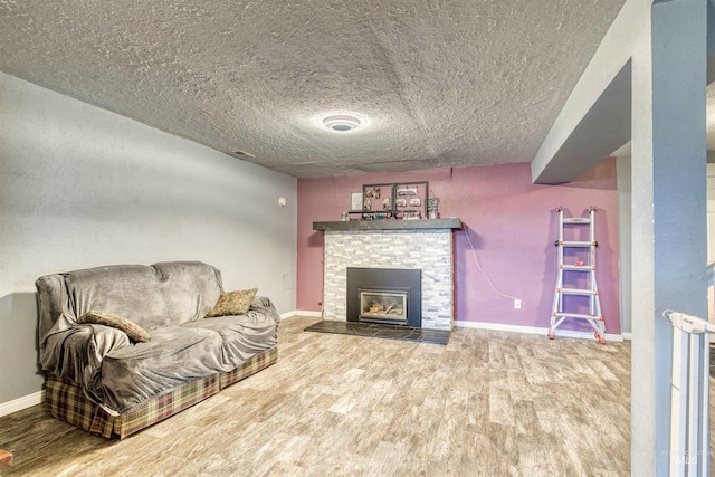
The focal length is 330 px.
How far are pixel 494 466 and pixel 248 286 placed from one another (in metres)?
3.51

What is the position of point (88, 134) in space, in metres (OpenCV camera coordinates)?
(-2.21, -0.85, 2.69)

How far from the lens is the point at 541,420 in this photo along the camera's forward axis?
7.00 ft

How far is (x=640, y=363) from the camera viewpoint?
52.6 inches

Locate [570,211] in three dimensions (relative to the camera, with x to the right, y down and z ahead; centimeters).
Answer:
(276, -35, 425)

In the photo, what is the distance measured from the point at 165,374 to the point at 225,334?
0.55m

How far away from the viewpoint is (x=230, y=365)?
259 centimetres

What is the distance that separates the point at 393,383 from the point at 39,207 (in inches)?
118

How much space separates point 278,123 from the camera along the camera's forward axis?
3.03m

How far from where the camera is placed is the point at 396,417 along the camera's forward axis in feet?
7.18

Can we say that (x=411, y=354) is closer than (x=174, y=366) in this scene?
No

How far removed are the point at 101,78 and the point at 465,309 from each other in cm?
459

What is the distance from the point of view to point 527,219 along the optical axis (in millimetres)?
4410

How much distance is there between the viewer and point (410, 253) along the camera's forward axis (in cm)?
469

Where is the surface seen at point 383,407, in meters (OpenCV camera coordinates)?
(0.19, 1.19, 2.32)

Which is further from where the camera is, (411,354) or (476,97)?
(411,354)

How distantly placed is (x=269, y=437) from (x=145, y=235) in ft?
7.42

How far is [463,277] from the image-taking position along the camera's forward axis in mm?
4676

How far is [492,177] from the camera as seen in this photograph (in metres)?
4.58

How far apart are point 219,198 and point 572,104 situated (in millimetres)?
3657

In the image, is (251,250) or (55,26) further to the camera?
(251,250)

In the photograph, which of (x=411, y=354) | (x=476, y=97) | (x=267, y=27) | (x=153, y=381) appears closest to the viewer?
(x=267, y=27)

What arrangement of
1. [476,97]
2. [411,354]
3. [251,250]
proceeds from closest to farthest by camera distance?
[476,97], [411,354], [251,250]
